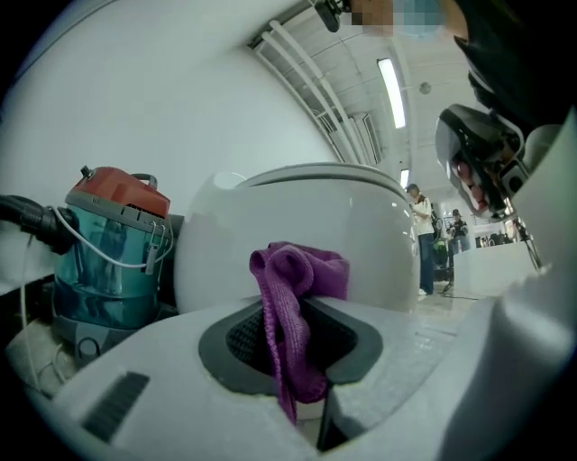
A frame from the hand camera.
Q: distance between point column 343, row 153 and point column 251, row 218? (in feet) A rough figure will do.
About 10 feet
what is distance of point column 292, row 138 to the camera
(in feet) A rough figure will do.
About 5 feet
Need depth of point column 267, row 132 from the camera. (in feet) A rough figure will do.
About 4 feet
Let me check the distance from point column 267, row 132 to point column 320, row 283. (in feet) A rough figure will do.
About 5 feet
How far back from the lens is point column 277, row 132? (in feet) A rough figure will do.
About 4 feet
